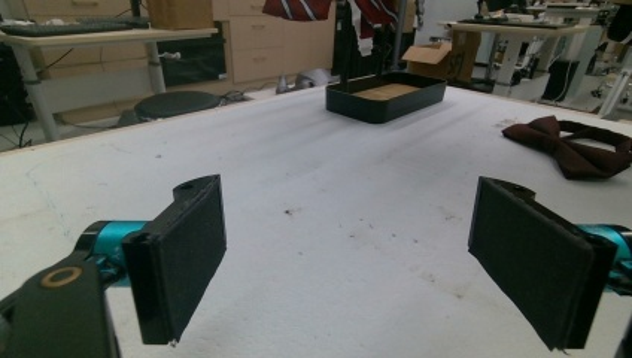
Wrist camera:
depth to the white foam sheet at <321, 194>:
25.4cm
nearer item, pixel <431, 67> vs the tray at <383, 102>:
the tray at <383, 102>
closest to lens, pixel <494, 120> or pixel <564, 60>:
pixel <494, 120>
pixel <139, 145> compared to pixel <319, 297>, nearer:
pixel <319, 297>
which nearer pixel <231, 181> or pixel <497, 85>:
pixel <231, 181>
